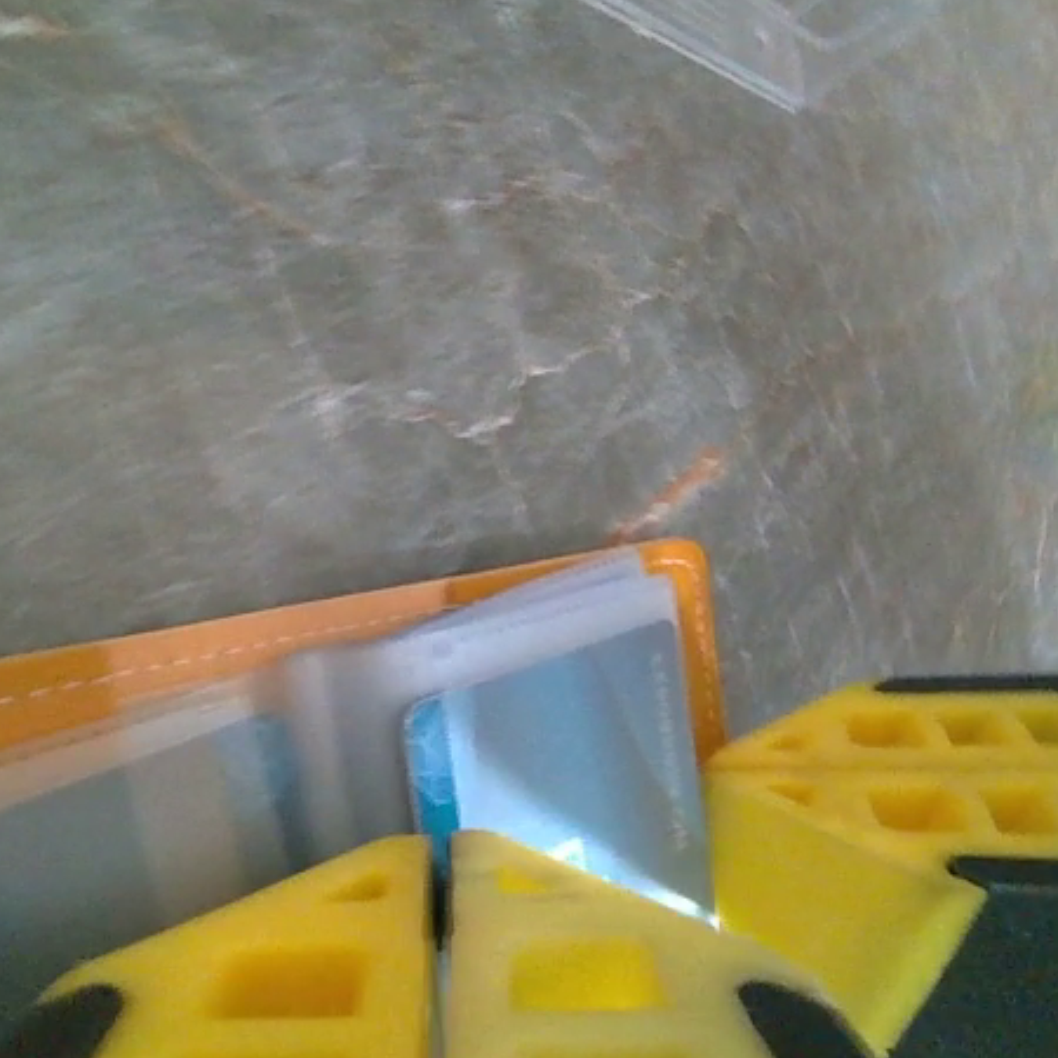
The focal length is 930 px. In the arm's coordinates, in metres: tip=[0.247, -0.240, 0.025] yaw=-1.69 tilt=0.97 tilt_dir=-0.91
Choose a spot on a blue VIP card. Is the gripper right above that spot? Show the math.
Blue VIP card: pixel (558, 765)
Spot straight below the gripper: (352, 866)
Gap right in the image ≈ 0.019 m
Gap up in the image ≈ 0.010 m
Image right, in the arm's axes = (cos(yaw), sin(yaw)) = (cos(-1.69), sin(-1.69)) = (-0.119, -0.993)
Image up, in the arm's axes = (-sin(yaw), cos(yaw)) = (0.993, -0.119)
Move = gap right * image right + gap up * image up = 0.019 * (-0.119, -0.993) + 0.010 * (0.993, -0.119) = (0.008, -0.020) m
New position = tip + move = (0.247, -0.240) + (0.008, -0.020) = (0.255, -0.260) m
Length of the move = sqrt(0.008^2 + (-0.020)^2) = 0.022 m
Lined up (within 0.02 m)? 0.022 >= 0.02, so no
